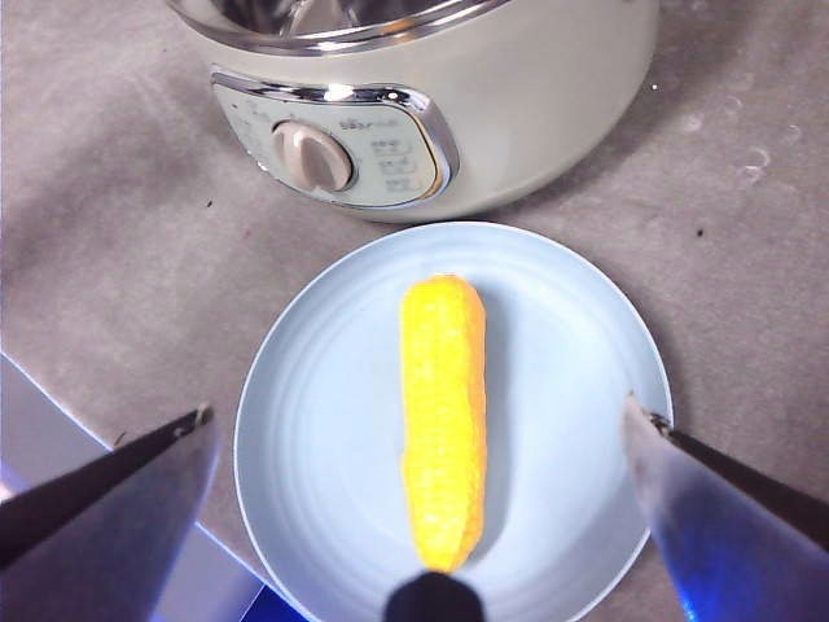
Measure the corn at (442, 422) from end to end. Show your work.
Physical span ≈ 12.8 cm
Opposite edges: (442, 275), (442, 570)
Apparent span = 570 − 275 = 295 px
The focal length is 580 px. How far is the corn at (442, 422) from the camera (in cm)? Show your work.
Distance = focal length × physical span ÷ apparent span = 580 × 12.8 ÷ 295 = 25.2 cm
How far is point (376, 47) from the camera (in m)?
0.226
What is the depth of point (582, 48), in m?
0.249
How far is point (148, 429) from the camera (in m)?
0.327
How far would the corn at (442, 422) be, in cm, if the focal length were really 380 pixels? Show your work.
Distance = focal length × physical span ÷ apparent span = 380 × 12.8 ÷ 295 = 16.5 cm
